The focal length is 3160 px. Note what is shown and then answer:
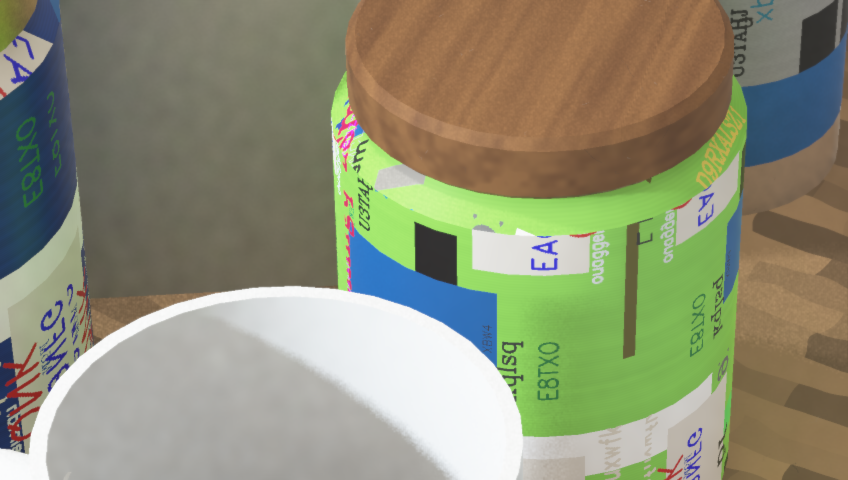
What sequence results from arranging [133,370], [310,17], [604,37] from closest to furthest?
[133,370]
[604,37]
[310,17]

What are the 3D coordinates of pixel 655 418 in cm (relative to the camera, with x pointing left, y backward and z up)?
(-4.8, -66.2, -3.7)

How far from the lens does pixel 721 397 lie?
2.240ft

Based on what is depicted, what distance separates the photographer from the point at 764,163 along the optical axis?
0.78m

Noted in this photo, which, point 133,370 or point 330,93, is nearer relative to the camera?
point 133,370

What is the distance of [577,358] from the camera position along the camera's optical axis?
25.34 inches

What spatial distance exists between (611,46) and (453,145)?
1.71 inches

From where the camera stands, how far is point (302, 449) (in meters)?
0.62

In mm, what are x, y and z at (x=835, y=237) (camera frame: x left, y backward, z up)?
(-102, -781, 1)

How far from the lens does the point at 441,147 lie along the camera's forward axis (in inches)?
24.49

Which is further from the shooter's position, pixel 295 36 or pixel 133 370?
pixel 295 36

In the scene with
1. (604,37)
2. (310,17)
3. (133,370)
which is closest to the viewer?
(133,370)

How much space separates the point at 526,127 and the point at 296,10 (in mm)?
116

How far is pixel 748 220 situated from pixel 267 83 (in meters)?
0.13

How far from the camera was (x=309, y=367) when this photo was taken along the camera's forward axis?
0.60m

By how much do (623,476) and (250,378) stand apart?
10.0 cm

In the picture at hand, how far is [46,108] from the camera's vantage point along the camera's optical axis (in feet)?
2.10

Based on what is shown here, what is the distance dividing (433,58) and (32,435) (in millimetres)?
125

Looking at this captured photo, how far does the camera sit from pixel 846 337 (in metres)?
0.75

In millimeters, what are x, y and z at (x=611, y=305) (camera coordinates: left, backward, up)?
(-38, -637, -13)

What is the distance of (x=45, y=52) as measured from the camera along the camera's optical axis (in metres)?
0.64

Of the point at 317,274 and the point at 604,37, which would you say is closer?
the point at 604,37
